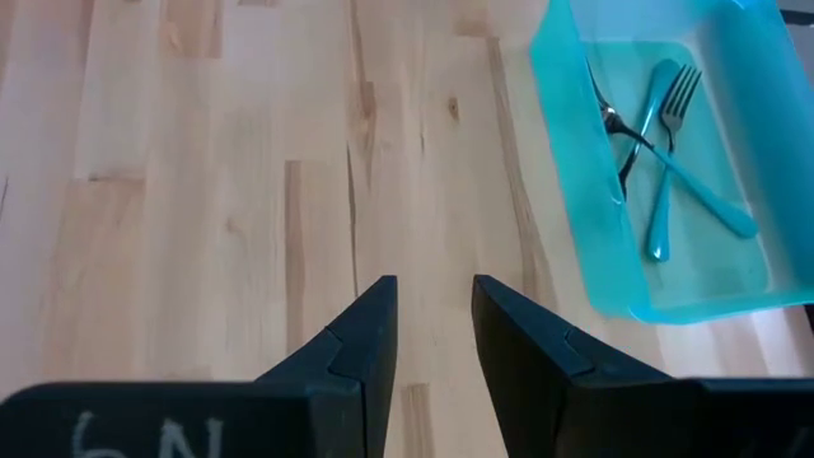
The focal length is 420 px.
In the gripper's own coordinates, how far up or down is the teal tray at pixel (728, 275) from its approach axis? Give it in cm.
9.4 cm down.
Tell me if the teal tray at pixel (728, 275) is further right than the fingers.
Yes.
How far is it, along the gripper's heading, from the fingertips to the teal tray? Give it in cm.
19.5 cm.
